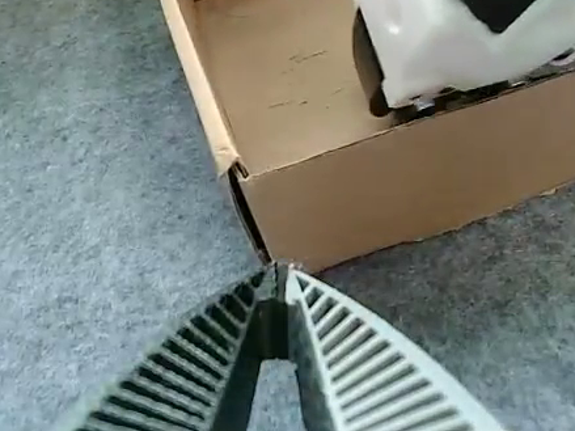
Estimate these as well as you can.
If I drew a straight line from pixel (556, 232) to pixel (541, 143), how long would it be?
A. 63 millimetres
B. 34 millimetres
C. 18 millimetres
B
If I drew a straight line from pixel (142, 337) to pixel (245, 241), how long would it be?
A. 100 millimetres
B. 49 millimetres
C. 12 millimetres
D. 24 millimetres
B
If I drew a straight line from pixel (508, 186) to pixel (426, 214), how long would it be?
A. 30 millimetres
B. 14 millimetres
A
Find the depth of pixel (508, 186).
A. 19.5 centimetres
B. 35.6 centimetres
A
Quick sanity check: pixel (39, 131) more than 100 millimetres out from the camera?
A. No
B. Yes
B
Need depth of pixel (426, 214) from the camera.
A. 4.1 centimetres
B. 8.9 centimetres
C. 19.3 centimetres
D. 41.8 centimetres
C
